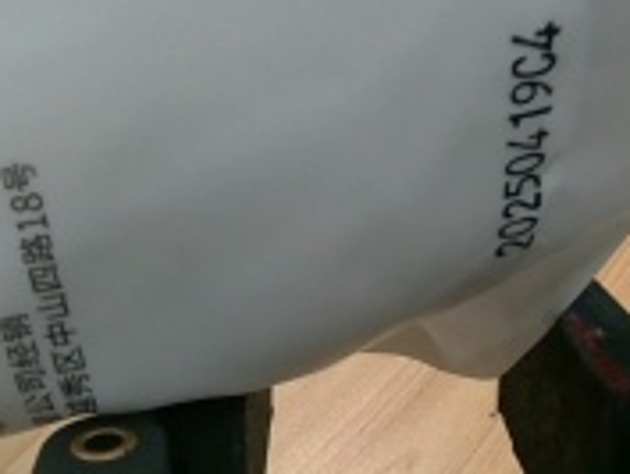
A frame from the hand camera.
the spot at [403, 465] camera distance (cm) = 21.7
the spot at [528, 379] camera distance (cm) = 8.9
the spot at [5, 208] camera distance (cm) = 6.1
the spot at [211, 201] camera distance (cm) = 6.3
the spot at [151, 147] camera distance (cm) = 6.1
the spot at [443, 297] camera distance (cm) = 7.4
